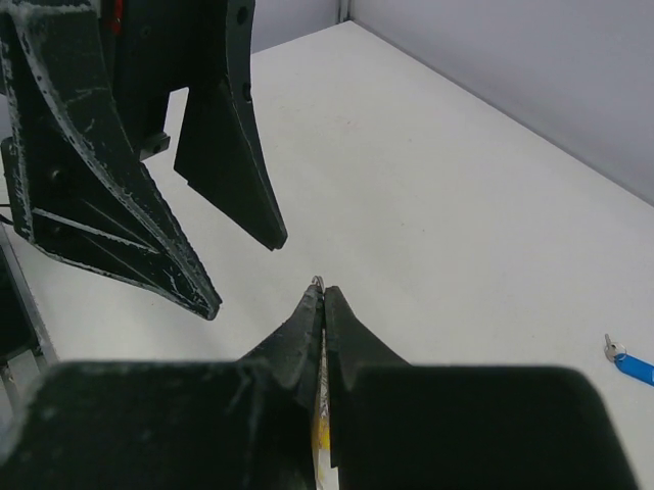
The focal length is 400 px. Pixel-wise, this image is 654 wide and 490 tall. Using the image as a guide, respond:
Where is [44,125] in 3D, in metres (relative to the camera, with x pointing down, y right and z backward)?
(-0.041, -0.095, -0.131)

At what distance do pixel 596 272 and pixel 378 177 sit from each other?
0.295 metres

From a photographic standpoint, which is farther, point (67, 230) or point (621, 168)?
point (621, 168)

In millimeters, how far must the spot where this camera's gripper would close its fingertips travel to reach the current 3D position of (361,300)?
295

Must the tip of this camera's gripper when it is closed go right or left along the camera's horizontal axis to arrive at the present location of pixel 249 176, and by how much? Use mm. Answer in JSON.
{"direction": "left", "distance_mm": 38}

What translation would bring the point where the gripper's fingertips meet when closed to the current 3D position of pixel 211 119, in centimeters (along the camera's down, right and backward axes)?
(-7.9, -5.5, -4.1)

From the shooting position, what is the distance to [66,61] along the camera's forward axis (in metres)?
0.113

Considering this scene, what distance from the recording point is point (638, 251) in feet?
1.629

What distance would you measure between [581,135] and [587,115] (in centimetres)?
3.0

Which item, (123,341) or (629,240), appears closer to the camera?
(123,341)

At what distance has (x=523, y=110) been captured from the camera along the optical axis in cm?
64.7

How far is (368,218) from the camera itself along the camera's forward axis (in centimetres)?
50.9

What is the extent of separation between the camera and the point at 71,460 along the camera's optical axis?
29 mm

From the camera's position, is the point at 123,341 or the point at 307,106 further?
the point at 307,106

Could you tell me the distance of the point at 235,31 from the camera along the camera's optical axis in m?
0.171

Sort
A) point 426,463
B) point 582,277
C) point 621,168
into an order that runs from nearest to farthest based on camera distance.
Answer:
point 426,463 < point 582,277 < point 621,168

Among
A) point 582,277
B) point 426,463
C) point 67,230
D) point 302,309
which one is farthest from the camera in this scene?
point 582,277

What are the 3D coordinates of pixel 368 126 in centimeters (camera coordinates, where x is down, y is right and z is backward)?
(-19.0, 6.2, -62.1)

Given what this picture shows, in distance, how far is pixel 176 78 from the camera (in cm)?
17.5

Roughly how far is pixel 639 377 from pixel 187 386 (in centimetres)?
50.2

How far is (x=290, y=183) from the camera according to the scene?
54.0 centimetres

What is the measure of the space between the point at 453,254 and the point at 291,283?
0.198 m

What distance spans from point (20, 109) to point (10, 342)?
37.4 cm

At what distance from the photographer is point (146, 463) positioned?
0.029 m

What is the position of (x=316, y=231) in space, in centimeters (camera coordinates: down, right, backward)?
(-2.1, -1.5, -49.4)

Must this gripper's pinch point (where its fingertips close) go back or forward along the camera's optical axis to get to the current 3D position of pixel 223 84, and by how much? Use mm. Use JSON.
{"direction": "forward", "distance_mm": 29}

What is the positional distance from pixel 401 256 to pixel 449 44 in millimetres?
453
